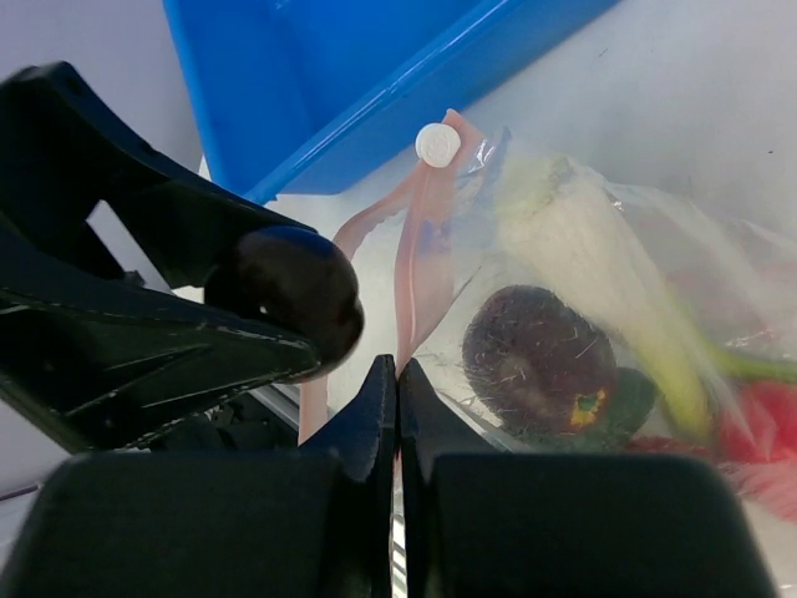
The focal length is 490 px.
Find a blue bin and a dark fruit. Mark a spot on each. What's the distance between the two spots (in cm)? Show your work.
Blue bin: at (311, 92), depth ≈ 53.6 cm
Dark fruit: at (287, 277), depth ≈ 17.6 cm
Gap in the image plane ≈ 23.2 cm
Depth gap = 53.6 - 17.6 = 36.0 cm
Straight-line distance = √(gap in the image plane² + depth gap²) = √(23.2² + 36.0²) = 42.8 cm
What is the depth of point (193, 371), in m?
0.166
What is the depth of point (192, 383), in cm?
16.9
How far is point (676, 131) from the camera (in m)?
0.345
